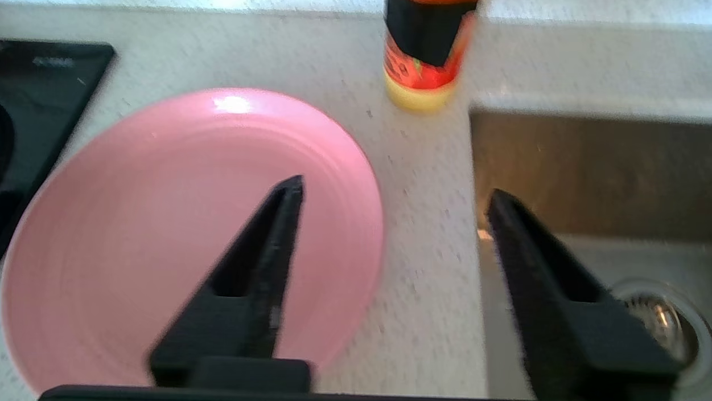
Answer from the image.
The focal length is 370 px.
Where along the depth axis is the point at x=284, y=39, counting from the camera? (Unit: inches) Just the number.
12.6

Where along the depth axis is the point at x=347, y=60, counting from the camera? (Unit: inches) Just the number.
12.0

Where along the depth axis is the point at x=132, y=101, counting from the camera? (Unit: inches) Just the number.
11.2

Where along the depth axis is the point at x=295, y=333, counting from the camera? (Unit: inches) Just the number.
7.2

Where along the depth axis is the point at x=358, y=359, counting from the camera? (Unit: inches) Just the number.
6.9

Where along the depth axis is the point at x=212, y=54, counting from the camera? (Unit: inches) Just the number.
12.3

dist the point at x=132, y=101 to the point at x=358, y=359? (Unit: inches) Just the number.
10.0

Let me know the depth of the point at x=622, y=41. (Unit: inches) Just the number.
12.1

